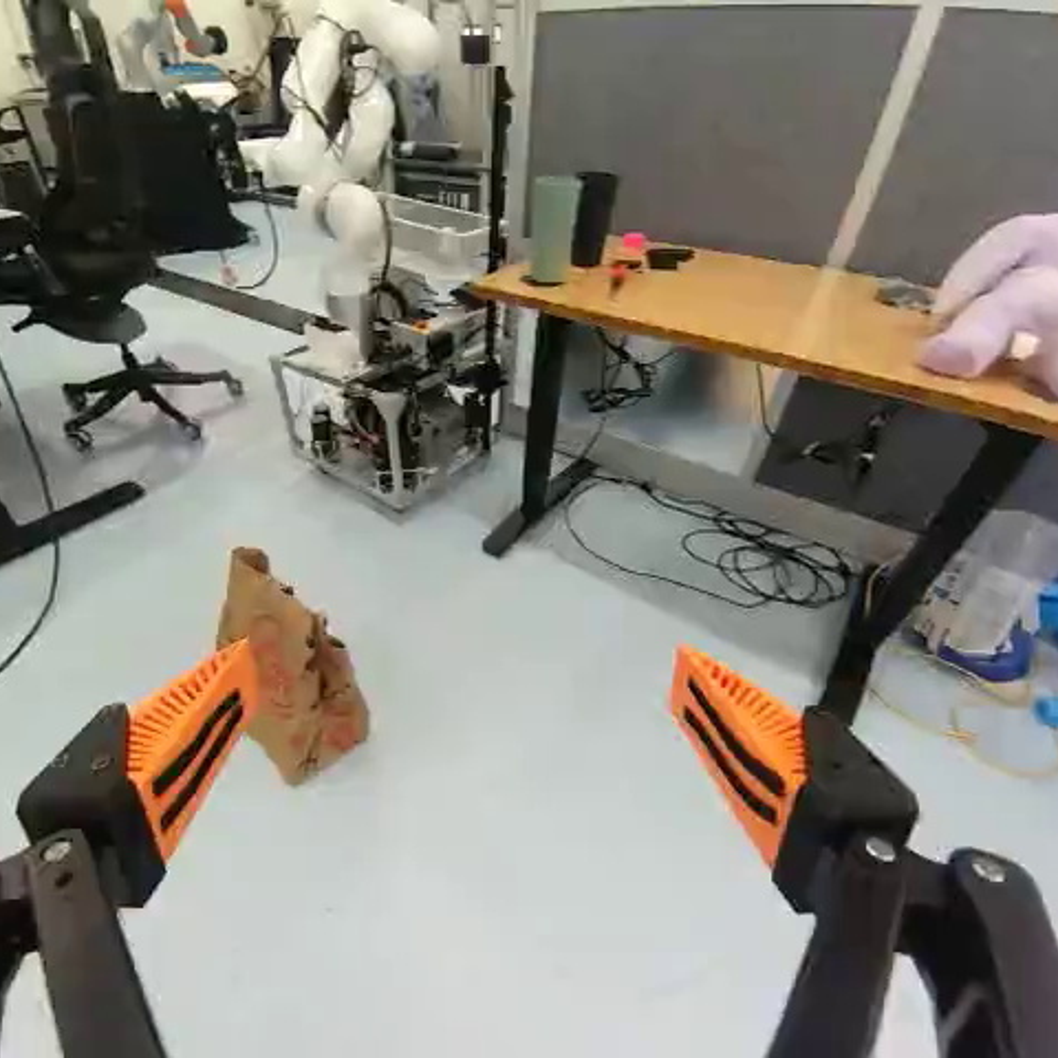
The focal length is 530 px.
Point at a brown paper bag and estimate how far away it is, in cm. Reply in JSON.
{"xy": [307, 699], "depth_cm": 91.2}
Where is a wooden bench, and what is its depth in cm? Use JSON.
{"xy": [754, 322], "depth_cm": 89.9}
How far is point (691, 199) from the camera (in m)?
1.27
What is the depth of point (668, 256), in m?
1.16
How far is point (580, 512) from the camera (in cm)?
164.5
